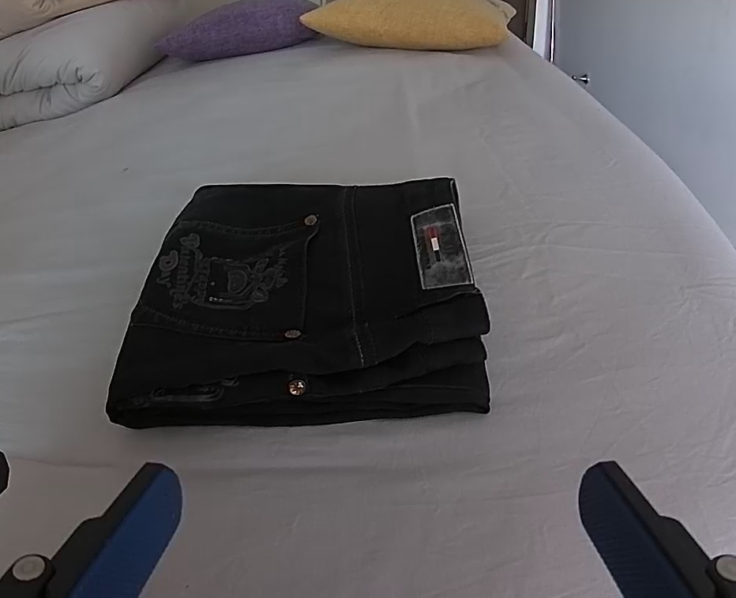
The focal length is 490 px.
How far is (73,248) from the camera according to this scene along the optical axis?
1.724 feet

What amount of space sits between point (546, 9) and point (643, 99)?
4.358ft

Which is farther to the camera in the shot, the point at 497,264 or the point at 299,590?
the point at 497,264

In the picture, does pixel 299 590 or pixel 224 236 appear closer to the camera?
pixel 299 590

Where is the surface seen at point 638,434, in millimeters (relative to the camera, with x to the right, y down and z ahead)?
(195, 96, 299)

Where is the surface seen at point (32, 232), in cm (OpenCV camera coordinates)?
(-47.9, -9.9, 56.4)

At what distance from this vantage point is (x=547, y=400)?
0.328 meters

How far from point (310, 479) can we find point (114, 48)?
1.101 metres

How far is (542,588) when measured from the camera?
23.5 cm

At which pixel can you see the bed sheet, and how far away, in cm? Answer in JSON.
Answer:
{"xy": [456, 566], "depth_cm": 25.2}

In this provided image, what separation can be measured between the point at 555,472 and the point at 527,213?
296mm

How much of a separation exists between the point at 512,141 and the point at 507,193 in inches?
5.64

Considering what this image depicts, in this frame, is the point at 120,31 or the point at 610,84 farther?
the point at 610,84

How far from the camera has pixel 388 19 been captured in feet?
3.092

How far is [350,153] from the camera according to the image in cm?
62.0

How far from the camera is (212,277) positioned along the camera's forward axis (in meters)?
0.434

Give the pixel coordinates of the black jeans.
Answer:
(306, 314)

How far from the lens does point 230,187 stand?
1.751ft

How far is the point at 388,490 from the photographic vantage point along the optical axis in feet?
0.969
